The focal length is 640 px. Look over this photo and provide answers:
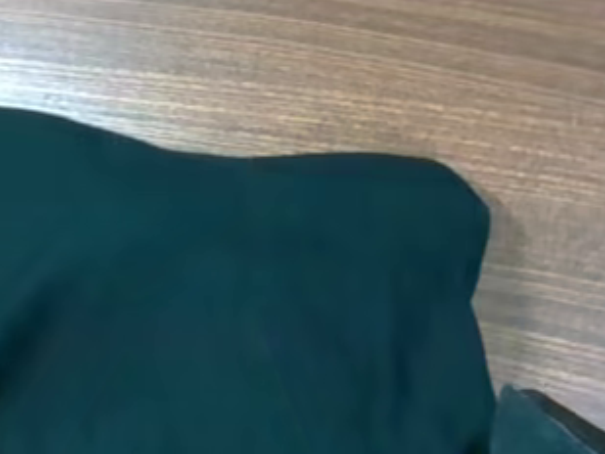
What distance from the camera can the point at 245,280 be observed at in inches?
11.68

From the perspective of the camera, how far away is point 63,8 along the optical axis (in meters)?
0.338

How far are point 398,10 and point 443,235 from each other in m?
0.117

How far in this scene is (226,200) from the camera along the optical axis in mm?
305

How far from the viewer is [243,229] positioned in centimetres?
30.1

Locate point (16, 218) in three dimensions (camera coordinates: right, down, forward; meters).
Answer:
(-0.146, -0.004, 0.314)

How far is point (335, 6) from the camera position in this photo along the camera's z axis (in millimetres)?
321

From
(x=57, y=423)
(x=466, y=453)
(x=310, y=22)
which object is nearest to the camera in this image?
(x=466, y=453)

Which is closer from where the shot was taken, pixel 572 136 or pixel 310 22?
pixel 572 136

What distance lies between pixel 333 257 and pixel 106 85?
15.1 centimetres

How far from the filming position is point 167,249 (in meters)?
0.303

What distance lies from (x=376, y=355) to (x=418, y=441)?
0.038 metres

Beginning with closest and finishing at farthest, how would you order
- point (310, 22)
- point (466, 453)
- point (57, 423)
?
point (466, 453), point (57, 423), point (310, 22)

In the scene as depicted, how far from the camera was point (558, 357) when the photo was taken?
27.9 cm

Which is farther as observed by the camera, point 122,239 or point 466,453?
point 122,239

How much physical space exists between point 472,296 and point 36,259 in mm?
208

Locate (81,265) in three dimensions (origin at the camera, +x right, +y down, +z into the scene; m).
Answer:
(-0.109, 0.019, 0.306)

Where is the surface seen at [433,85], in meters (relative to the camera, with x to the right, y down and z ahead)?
(0.063, -0.069, 0.308)

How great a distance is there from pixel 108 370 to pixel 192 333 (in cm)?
4.3

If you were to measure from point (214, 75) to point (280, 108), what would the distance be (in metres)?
0.040

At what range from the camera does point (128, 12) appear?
1.093ft

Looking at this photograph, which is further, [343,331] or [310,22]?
[310,22]

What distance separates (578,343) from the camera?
27.9cm
